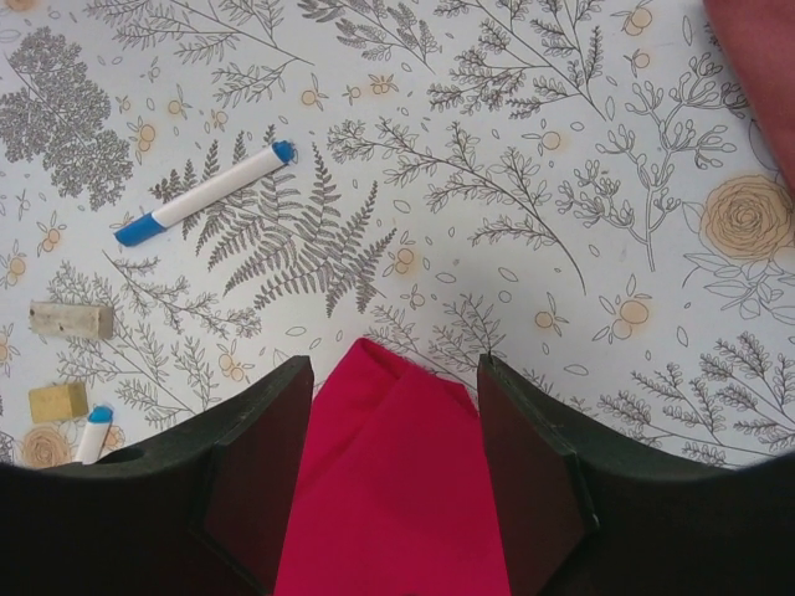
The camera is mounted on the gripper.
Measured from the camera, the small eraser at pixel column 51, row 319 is 30cm away.
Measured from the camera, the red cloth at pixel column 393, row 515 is 25cm away.
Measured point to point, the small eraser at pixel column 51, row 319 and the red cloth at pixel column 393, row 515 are 24cm apart.
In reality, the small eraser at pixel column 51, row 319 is 2cm wide.
